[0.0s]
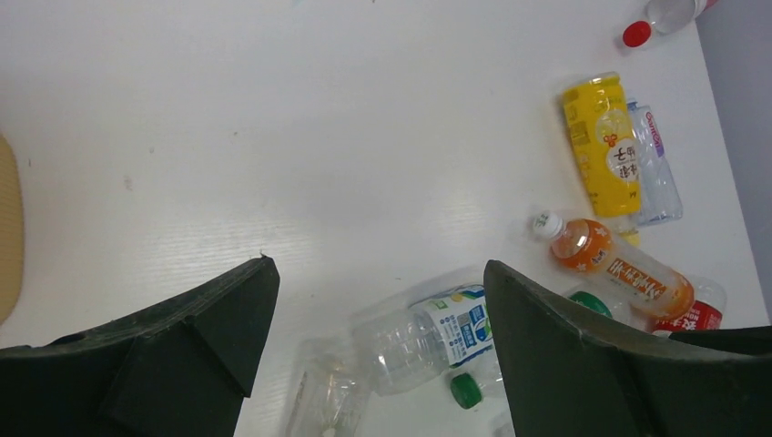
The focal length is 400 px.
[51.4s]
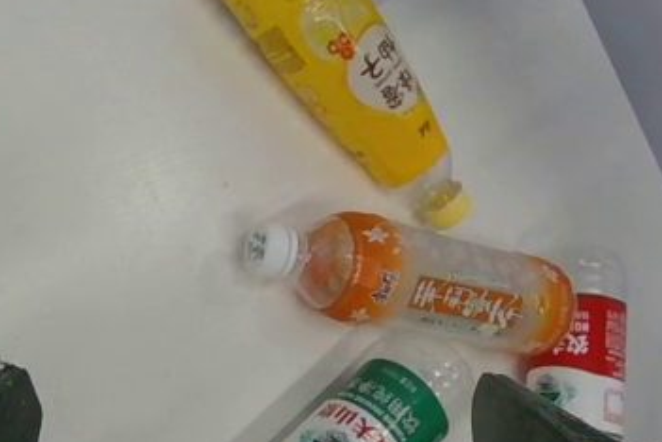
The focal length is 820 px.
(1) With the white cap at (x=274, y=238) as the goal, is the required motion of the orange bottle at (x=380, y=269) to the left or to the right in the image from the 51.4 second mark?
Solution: left
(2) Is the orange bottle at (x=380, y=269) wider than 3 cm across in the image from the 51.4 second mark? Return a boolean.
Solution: True
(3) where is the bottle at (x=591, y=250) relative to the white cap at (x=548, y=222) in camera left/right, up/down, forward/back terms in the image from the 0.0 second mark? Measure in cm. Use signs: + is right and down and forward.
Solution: 4.6, 3.1, -0.4
